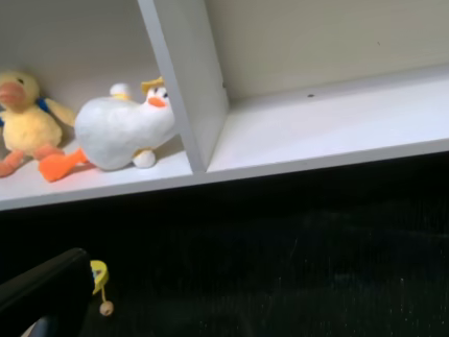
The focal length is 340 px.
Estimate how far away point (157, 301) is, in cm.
31.5
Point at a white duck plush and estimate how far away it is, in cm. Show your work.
Pixel: (123, 127)
Opposite edges: (100, 98), (110, 169)
Span in pixels = √((110 - 100)² + (169 - 98)²) = 72 px
Real span ≈ 7.5 cm
Distance = focal length · real span / span in pixels = 340 · 7.5 / 72 = 35.4 cm
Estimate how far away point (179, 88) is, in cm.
28.9
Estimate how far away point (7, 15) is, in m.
0.429
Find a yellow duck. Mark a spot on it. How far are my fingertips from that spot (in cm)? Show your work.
Where the fingertips would meet: at (256, 274), depth ≈ 9.7 cm
Yellow duck: at (32, 130), depth ≈ 43.0 cm
Forward = object depth - fingertip depth = 43.0 - 9.7 = 33.3 cm
Right of the fingertips ≈ -28.2 cm
Down from the fingertips ≈ -6.3 cm
Distance = √(forward² + right² + down²) = √(33.3² + (-28.2)² + (-6.3)²) = 44.1 cm
